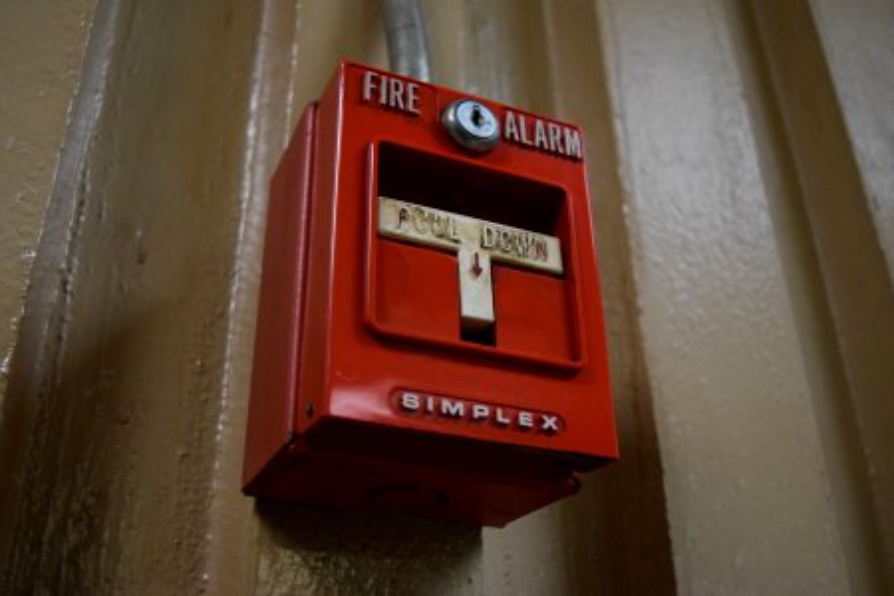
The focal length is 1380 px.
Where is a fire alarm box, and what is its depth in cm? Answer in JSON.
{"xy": [428, 310], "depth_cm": 42.4}
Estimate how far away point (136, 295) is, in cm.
51.9
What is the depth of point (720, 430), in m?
0.543
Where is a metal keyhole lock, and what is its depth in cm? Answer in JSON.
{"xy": [471, 126], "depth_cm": 45.5}
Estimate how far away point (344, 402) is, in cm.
39.8
